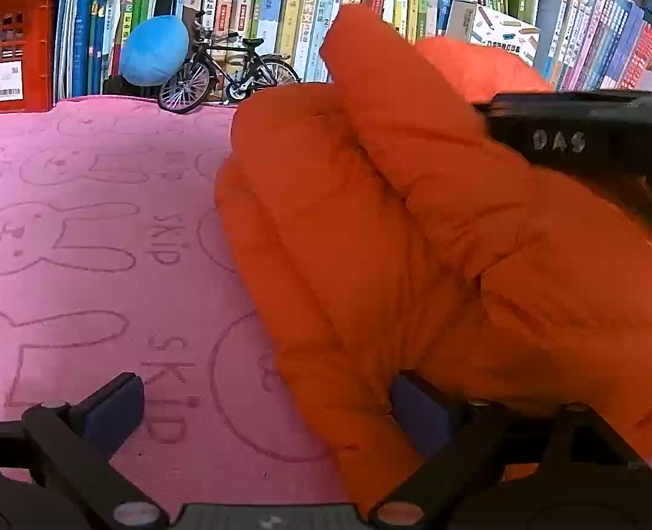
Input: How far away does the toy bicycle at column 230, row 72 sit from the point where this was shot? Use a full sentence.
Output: The camera's distance to the toy bicycle at column 230, row 72 comes out to 46 cm.
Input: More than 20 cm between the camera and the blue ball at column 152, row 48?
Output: yes
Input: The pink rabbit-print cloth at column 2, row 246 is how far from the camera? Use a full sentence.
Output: The scene depth at the pink rabbit-print cloth at column 2, row 246 is 19 cm.
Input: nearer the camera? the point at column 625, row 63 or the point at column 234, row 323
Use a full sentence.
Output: From the camera's viewpoint, the closer of the point at column 625, row 63 and the point at column 234, row 323 is the point at column 234, row 323.
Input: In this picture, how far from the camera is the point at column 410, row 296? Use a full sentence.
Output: Looking through the camera, the point at column 410, row 296 is about 13 cm away.
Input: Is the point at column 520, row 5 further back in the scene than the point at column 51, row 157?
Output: yes
